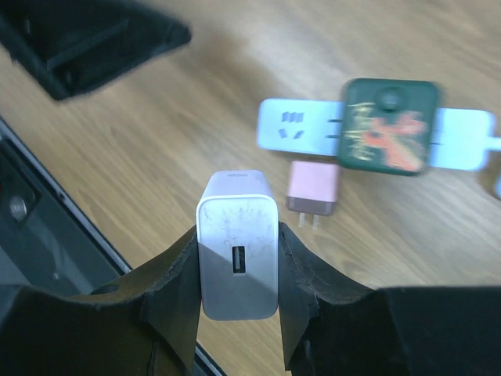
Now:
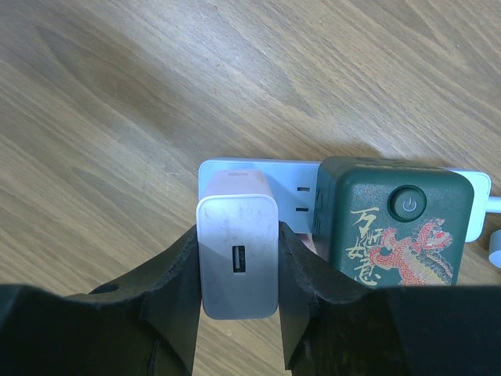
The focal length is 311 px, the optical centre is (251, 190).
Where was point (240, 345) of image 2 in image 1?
hidden
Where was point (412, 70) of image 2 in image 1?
[433, 39]
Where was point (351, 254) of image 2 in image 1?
[347, 136]
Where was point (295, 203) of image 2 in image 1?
[325, 131]
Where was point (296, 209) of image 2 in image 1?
[326, 136]
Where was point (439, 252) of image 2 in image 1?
[412, 138]
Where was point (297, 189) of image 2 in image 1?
[328, 121]
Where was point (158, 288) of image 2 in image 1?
on the gripper
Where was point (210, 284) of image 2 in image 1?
moved
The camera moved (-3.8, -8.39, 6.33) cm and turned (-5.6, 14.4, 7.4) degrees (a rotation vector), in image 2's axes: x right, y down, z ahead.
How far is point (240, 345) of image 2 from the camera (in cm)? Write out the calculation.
Same point in image 1: hidden, so can't triangulate
Estimated depth ≈ 24.6 cm
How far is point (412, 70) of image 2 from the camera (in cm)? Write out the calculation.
Same point in image 1: (433, 39)
Lens distortion: small
Corrected for the turn = (433, 39) rotated by (5.6, -14.4, -7.4) degrees = (326, 0)
Shift in x = 326 - 412 = -86 px
Pixels from centre = 326 - 251 = 75 px
Depth = (focal length * move right - pixels from centre * move ahead) / shift = (311 * (-3.8) - 75 * 6.33) / (-86) = (-1181.8 - 474.75) / (-86) = -1656.55 / (-86) = 19.3 cm
